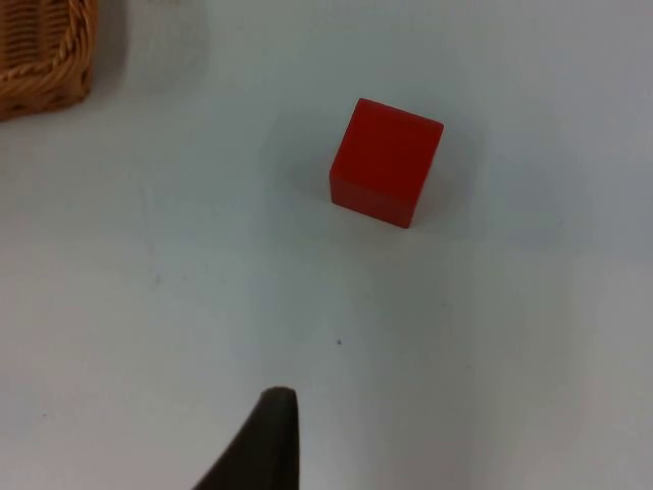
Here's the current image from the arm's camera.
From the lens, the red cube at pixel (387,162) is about 0.33 m away.
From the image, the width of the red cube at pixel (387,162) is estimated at 0.05 m.
